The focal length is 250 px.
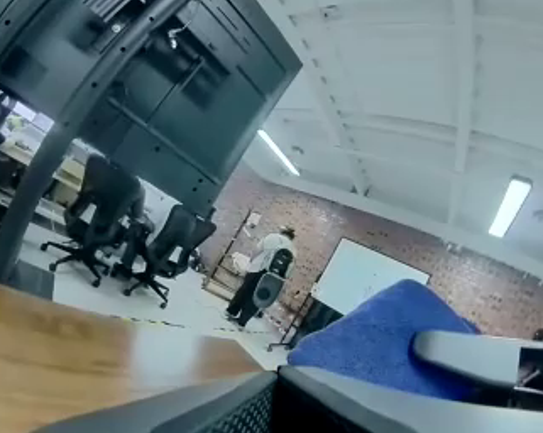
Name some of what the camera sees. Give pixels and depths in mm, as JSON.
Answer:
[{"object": "cloth", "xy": [383, 334], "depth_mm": 171}]

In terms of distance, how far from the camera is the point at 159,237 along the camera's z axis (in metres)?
2.208

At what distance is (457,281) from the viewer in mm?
2864

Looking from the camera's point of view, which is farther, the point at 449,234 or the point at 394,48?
the point at 449,234

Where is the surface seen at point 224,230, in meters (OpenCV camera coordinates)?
(-0.871, 0.257, 4.649)

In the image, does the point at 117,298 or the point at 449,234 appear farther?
the point at 449,234

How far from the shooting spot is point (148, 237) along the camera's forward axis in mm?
2347

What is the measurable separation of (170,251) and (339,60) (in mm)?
2392

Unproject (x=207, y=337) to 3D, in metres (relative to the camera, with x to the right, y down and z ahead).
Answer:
(-0.153, 0.283, 0.550)

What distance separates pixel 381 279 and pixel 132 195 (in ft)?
8.788

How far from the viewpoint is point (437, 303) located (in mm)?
188

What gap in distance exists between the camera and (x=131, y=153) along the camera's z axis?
0.570 m

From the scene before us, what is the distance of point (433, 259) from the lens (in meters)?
3.130

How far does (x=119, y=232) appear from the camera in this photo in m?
2.053

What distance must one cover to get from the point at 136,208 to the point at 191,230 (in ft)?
1.776

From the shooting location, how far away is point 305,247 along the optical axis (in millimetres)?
4007

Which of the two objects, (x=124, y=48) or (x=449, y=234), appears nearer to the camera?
(x=124, y=48)

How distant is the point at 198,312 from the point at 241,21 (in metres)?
2.753
